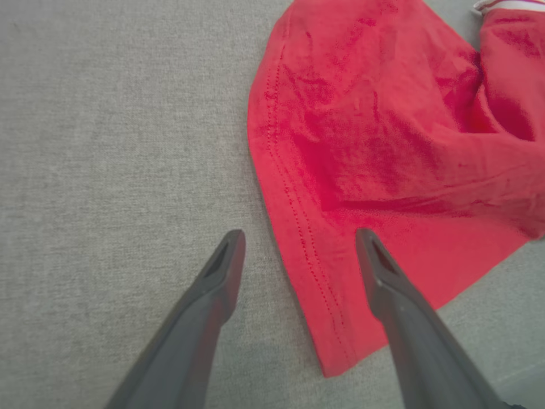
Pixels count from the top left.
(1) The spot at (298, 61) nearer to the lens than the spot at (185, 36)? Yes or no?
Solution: yes
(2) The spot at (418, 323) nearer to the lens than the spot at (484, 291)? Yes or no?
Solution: yes
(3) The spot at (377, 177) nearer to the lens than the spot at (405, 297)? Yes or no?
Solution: no
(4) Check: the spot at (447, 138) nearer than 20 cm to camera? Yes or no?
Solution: yes
